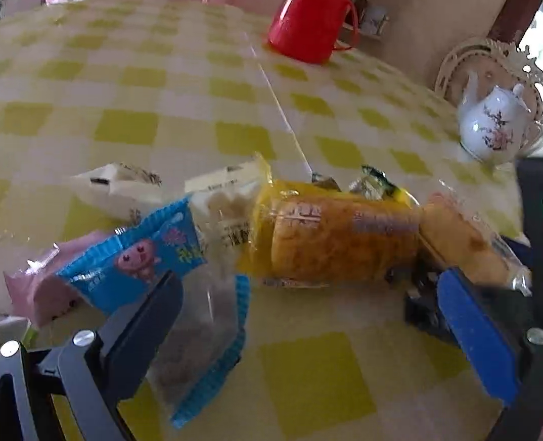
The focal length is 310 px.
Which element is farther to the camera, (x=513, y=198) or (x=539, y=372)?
(x=513, y=198)

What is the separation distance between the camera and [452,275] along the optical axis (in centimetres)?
9.5

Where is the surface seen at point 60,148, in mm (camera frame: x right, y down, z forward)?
(-170, -50, 202)

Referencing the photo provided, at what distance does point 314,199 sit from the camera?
0.548ft

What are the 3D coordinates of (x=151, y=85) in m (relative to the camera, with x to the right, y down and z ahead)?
(-0.140, -0.147, 0.310)

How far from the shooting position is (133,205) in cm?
15.4

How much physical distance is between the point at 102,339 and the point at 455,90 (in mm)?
1411

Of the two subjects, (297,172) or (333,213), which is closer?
(333,213)

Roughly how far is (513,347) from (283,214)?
123 millimetres

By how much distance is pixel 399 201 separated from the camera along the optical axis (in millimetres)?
198

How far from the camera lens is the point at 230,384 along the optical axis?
138 millimetres

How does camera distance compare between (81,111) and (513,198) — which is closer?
(81,111)

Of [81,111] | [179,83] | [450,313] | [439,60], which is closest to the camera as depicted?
[450,313]

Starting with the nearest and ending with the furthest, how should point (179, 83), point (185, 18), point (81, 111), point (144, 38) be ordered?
point (81, 111), point (179, 83), point (144, 38), point (185, 18)

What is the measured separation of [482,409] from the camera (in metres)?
0.15

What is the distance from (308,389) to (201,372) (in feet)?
0.19

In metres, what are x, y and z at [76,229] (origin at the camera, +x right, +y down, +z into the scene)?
(-0.122, 0.009, 0.166)

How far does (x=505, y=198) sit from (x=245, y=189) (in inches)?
17.67

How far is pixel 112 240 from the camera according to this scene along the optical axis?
0.409 ft

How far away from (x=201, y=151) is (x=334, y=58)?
0.53 metres

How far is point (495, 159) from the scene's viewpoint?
0.45m

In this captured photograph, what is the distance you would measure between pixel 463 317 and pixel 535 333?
2.7 cm

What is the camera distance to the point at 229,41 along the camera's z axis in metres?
0.50
